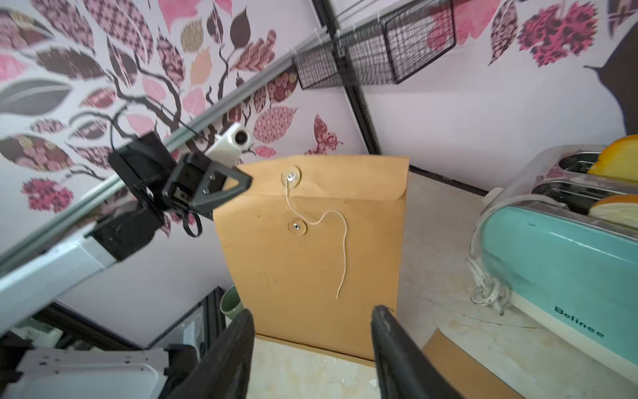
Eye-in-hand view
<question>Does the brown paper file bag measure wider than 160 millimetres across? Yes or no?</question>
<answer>yes</answer>
